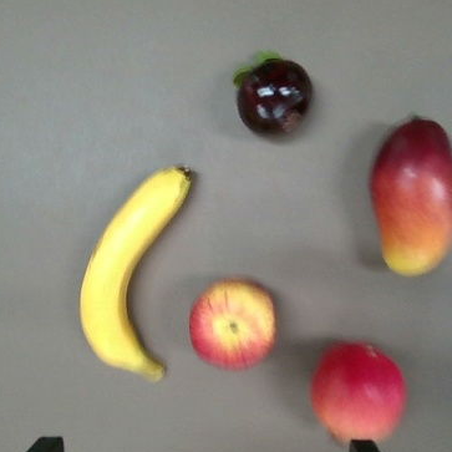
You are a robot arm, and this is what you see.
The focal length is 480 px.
| width of the dark fruit at (275,90) | 5.7 centimeters |
